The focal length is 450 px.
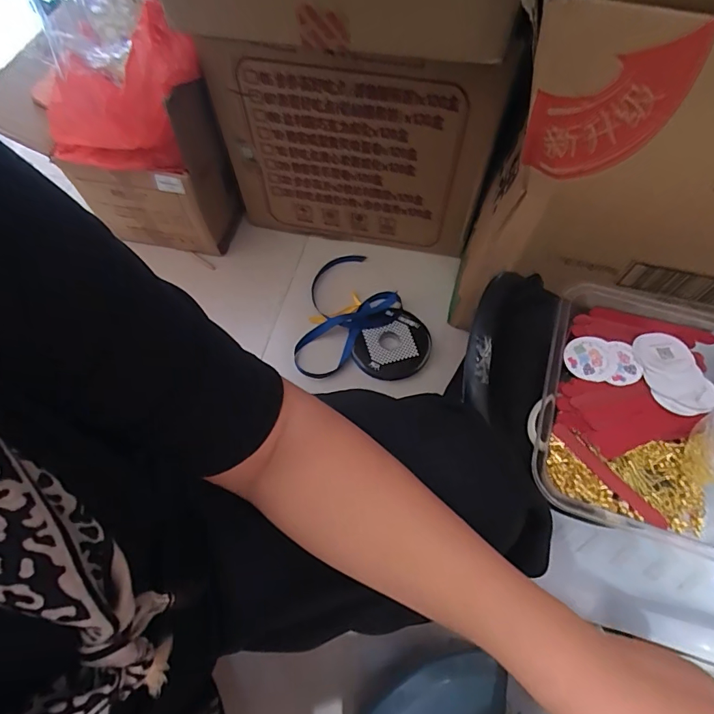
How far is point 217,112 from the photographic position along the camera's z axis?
74.1 cm

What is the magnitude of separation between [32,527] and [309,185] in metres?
0.791

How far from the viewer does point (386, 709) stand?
0.417m

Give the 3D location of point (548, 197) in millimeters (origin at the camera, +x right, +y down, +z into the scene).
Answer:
(227, -188, 530)

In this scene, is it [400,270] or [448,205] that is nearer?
[448,205]

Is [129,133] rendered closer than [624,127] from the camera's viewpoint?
No

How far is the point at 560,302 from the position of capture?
515 millimetres

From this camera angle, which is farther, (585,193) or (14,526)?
(585,193)

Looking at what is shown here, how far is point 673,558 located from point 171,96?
93.0 cm

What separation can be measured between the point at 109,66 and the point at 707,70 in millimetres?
763

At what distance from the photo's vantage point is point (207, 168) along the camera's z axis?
803 millimetres

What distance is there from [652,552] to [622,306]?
318mm

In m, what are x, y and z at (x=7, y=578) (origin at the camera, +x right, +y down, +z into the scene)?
(-0.128, 0.081, 0.164)

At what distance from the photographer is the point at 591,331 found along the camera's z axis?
0.525 metres

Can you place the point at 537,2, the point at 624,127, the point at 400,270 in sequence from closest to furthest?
the point at 537,2 → the point at 624,127 → the point at 400,270

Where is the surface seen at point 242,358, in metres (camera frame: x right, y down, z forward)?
(-0.076, 0.001, 0.298)

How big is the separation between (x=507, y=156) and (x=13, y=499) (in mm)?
752

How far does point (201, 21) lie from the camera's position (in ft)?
1.676

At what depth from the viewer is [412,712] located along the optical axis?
411mm

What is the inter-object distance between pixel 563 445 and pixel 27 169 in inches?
19.00

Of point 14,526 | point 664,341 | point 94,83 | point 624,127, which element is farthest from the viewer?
point 94,83

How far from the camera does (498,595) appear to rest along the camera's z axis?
24.6 centimetres

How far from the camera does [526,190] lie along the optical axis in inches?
21.69
